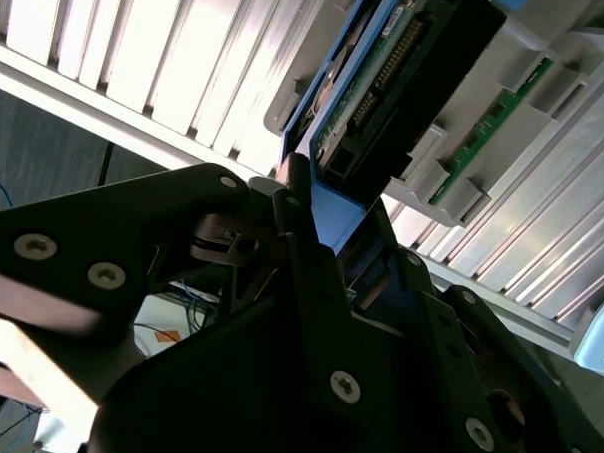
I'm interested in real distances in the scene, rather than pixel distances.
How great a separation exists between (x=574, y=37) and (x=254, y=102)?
0.805 ft

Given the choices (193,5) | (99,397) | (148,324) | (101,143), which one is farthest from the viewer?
(148,324)

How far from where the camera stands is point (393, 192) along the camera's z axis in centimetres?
35.7

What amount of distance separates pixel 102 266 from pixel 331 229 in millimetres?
89

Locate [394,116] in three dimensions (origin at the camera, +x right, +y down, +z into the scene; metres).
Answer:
(0.029, -0.034, 0.123)

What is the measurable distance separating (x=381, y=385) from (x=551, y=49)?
322mm

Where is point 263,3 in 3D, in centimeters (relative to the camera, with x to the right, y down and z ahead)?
(-2.8, -16.4, 28.8)

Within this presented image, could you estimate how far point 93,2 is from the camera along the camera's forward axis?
290 millimetres

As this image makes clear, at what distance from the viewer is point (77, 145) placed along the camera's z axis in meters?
1.213

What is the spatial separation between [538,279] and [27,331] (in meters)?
0.458

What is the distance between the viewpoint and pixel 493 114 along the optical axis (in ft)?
1.009

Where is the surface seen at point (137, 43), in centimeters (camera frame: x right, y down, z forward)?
(-12.8, -14.2, 30.4)

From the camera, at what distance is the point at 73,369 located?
0.205ft

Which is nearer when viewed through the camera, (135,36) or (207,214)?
(207,214)

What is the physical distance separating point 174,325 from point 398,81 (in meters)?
1.408

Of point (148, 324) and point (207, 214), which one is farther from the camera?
point (148, 324)

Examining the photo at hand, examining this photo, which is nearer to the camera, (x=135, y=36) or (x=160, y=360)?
(x=160, y=360)

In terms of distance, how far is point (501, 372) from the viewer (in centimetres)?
10.0

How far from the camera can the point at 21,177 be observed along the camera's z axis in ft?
4.181

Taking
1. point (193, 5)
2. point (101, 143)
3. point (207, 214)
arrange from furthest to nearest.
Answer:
point (101, 143)
point (193, 5)
point (207, 214)

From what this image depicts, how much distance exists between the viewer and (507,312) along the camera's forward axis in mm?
442

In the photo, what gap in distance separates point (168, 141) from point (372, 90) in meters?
0.264

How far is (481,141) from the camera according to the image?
12.11 inches
